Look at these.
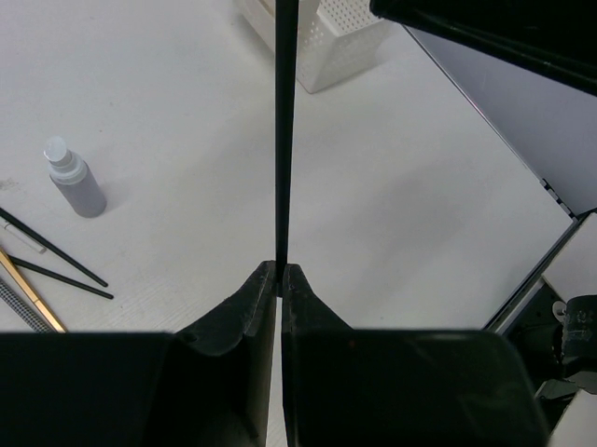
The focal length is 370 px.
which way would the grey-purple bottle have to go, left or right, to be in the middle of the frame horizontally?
Right

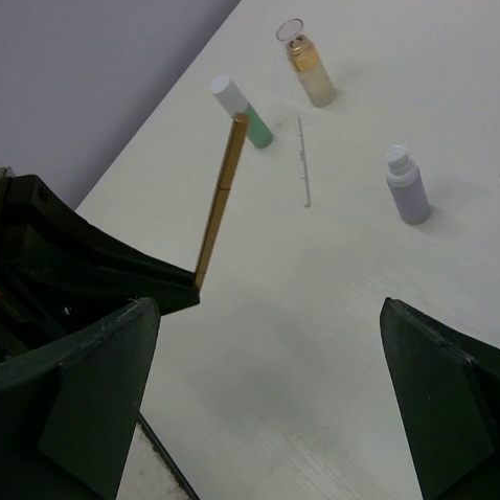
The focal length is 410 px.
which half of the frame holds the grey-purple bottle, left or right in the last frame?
Right

